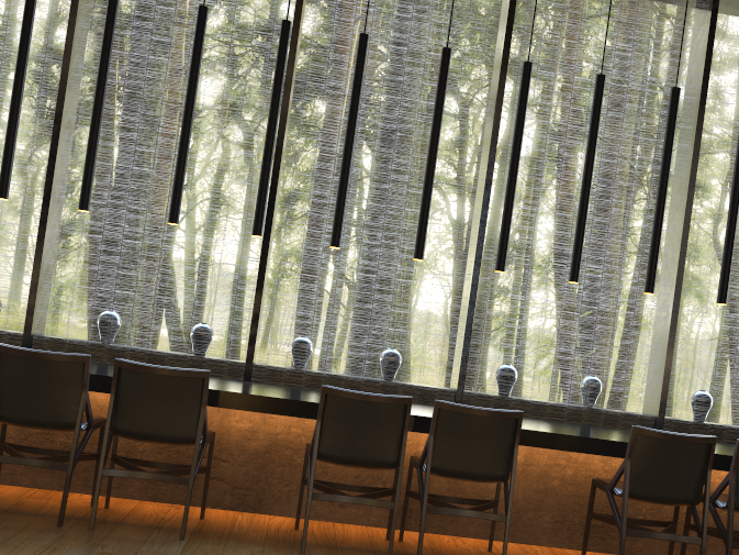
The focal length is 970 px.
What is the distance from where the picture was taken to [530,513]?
5654 mm

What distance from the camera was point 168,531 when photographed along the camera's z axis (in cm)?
484

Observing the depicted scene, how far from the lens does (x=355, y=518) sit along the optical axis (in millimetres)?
5590

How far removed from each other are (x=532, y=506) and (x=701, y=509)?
1.04 meters

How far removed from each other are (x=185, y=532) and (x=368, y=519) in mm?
1270

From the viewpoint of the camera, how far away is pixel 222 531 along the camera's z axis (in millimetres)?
4996

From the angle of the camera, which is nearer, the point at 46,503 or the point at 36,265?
the point at 46,503

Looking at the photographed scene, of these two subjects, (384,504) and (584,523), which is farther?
(584,523)

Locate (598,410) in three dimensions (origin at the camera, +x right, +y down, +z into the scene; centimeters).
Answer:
(168, 97, 699)

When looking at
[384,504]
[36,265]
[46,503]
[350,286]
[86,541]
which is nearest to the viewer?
[86,541]

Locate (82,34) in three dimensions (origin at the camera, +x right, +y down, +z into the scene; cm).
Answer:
(-197, -166, 690)

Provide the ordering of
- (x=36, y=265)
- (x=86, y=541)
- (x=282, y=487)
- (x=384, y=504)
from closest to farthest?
(x=86, y=541) < (x=384, y=504) < (x=282, y=487) < (x=36, y=265)

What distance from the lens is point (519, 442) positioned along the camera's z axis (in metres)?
5.33

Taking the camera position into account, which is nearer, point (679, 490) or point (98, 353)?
point (679, 490)

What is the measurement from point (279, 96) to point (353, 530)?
2519mm

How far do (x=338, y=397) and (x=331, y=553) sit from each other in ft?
2.55

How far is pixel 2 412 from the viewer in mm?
4799

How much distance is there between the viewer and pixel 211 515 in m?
5.34

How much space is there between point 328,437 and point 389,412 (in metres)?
0.33

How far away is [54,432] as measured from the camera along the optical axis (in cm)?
552

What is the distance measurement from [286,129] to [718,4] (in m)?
3.30

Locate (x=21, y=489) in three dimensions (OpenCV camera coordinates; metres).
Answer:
(-1.92, 1.17, 5.42)

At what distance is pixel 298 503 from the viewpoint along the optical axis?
17.3ft
